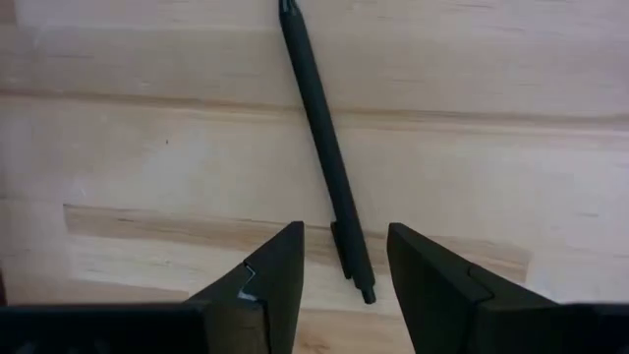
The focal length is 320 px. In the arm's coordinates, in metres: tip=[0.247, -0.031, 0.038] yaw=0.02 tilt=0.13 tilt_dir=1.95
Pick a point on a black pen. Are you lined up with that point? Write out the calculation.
Black pen: at (324, 147)
Where the gripper would land: (342, 198)
Gap right in the image ≈ -0.009 m
Gap up in the image ≈ 0.024 m
Image right, in the arm's axes = (cos(yaw), sin(yaw)) = (cos(0.02), sin(0.02)) = (1.000, 0.020)
Image up, in the arm's axes = (-sin(yaw), cos(yaw)) = (-0.020, 1.000)
Move = gap right × image right + gap up × image up = -0.009 × (1.000, 0.020) + 0.024 × (-0.020, 1.000) = (-0.009, 0.024) m
New position = tip + move = (0.247, -0.031) + (-0.009, 0.024) = (0.238, -0.007) m
Distance to move = √((-0.009)² + 0.024²) = 0.026 m
Lined up (within 0.02 m)? 0.026 ≥ 0.02, so no
